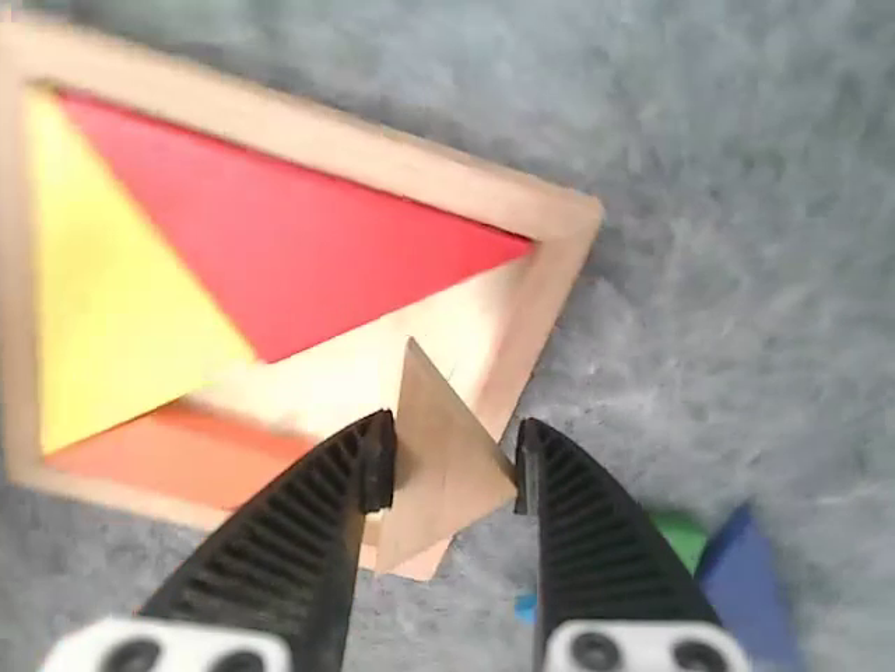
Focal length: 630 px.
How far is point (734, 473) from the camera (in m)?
0.17
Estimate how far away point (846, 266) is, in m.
0.14
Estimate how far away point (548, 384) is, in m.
0.16
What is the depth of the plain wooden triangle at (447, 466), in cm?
12.7
